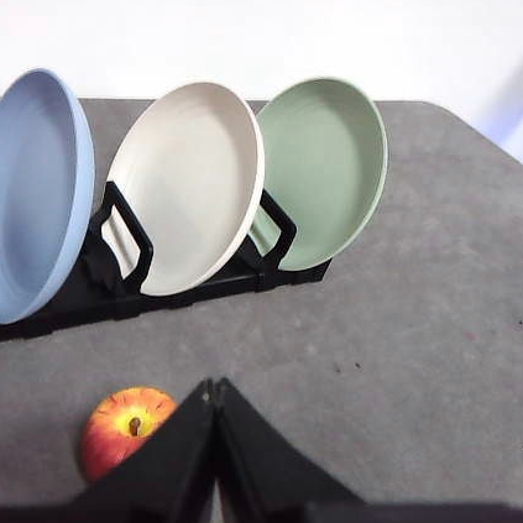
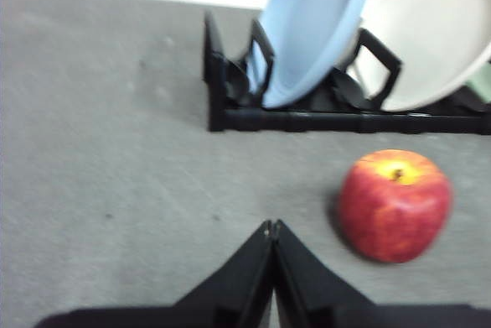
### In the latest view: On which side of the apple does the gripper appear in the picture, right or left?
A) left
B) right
A)

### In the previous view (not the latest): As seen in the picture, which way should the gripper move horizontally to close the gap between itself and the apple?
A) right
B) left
B)

